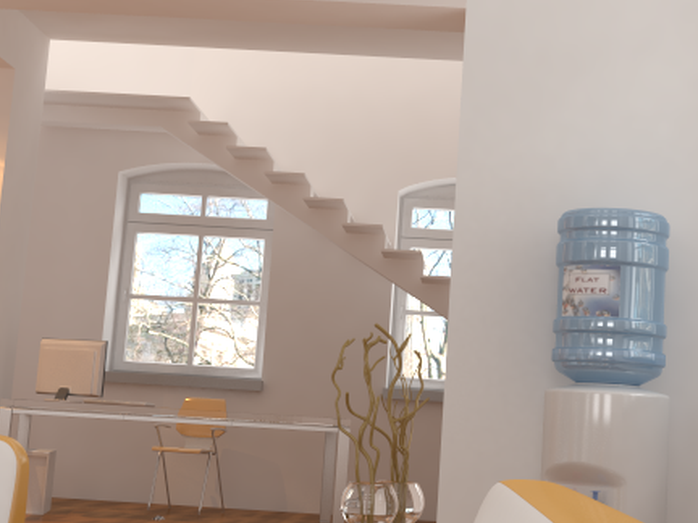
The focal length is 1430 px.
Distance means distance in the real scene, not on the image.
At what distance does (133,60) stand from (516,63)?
7.23 meters

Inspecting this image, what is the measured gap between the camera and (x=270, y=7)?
7.97m

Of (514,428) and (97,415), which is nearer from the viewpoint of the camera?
(514,428)

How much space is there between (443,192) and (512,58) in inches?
267

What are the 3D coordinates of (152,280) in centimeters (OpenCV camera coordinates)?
(-186, 17, 1383)

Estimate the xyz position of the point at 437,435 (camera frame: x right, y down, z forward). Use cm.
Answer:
(70, 136, 1137)

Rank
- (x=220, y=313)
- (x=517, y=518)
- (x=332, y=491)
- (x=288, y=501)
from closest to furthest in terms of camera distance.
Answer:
(x=517, y=518), (x=332, y=491), (x=288, y=501), (x=220, y=313)

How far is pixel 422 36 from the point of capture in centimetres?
984

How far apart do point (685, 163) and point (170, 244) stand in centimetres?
926

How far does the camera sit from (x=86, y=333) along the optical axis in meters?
11.7

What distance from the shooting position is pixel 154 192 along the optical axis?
39.7 ft

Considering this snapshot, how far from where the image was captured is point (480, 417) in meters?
5.02

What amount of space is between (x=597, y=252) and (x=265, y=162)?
6617 millimetres

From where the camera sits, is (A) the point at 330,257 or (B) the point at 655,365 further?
(A) the point at 330,257

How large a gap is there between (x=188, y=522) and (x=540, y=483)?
7.30 m

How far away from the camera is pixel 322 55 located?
1179cm

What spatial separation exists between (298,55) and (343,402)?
2.87m

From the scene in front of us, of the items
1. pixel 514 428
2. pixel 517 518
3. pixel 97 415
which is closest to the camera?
pixel 517 518

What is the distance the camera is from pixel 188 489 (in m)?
11.5

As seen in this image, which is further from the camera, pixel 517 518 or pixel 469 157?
pixel 469 157

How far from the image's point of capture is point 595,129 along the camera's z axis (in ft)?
16.7

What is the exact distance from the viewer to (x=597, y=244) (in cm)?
462

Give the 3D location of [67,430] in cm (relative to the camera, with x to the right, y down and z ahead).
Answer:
(-223, 133, 1161)
